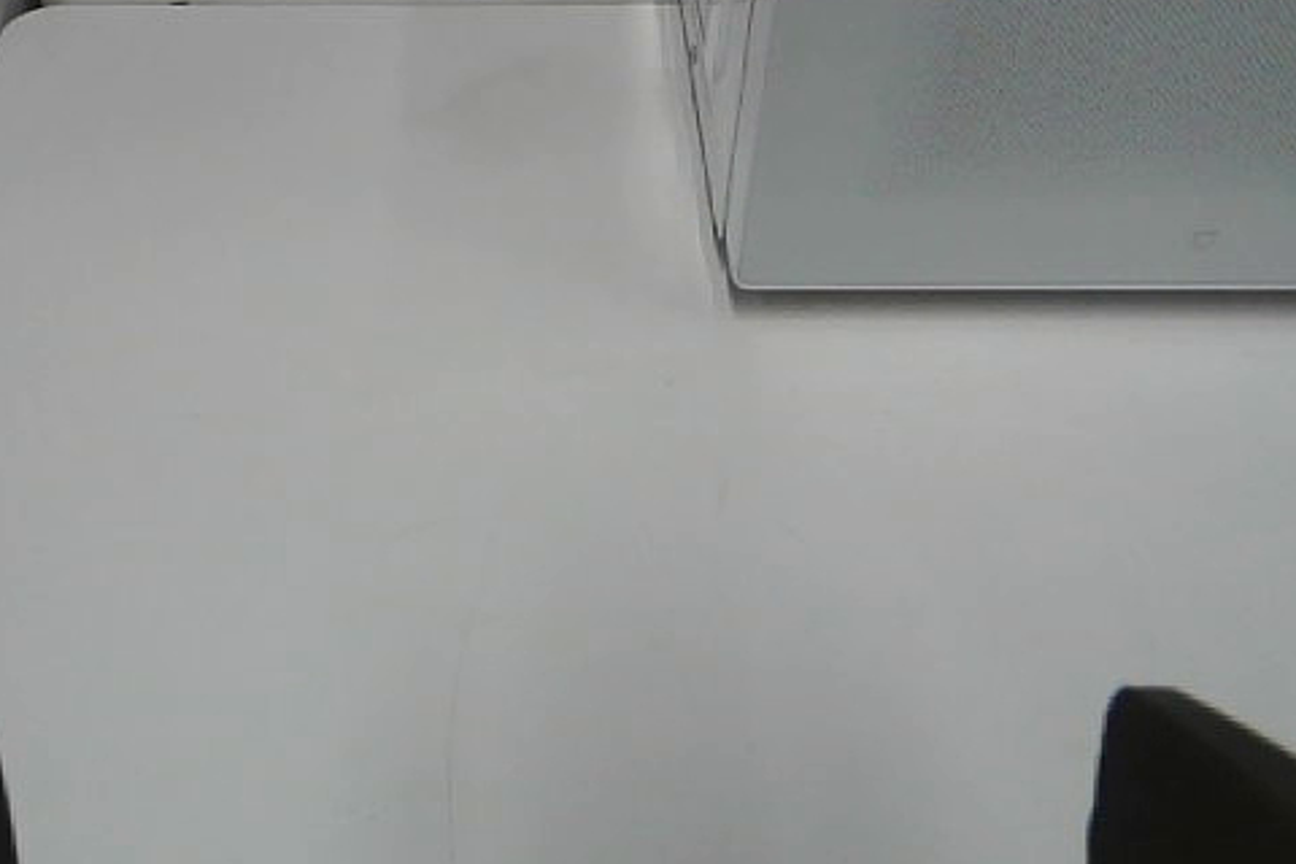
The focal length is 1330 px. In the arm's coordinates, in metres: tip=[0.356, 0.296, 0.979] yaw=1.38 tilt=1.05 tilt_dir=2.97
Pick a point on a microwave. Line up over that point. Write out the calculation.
Microwave: pixel (986, 68)
Where the gripper would land: below the picture
Gap right in the picture ≈ 0.152 m
Gap up in the picture ≈ 0.336 m
Picture right, in the arm's axes = (cos(yaw), sin(yaw)) = (cos(1.38), sin(1.38)) = (0.190, 0.982)
Picture up, in the arm's axes = (-sin(yaw), cos(yaw)) = (-0.982, 0.190)
Move = gap right × picture right + gap up × picture up = 0.152 × (0.190, 0.982) + 0.336 × (-0.982, 0.190) = (-0.301, 0.213) m
Target = tip + move = (0.356, 0.296) + (-0.301, 0.213) = (0.055, 0.509) m
Distance to move = √((-0.301)² + 0.213²) = 0.369 m
Lined up to begin with (within 0.02 m)? 0.369 ≥ 0.02, so no
